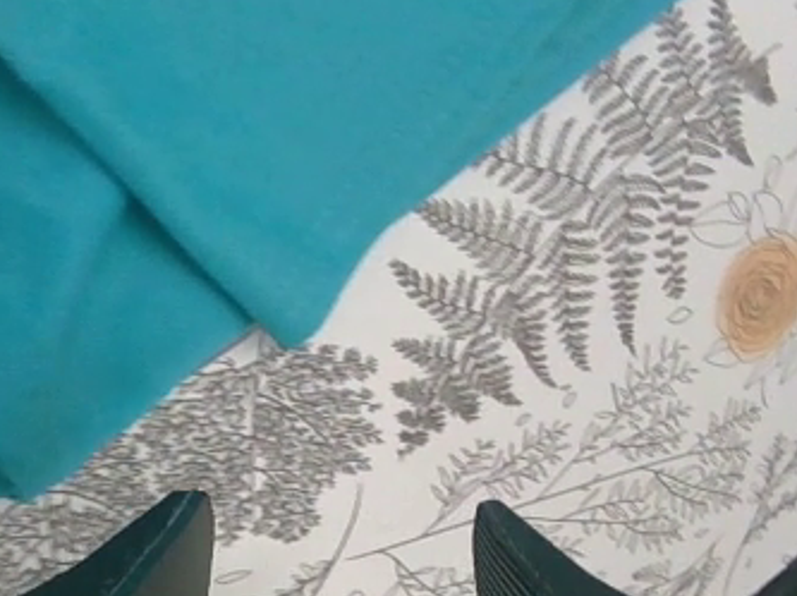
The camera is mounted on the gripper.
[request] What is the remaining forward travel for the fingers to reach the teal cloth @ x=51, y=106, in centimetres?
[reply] approximately 6.6 centimeters
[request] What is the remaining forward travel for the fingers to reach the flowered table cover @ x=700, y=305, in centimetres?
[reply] approximately 12.9 centimeters
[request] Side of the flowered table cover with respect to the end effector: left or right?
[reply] right
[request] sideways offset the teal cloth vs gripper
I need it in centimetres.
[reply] 5.1 centimeters left
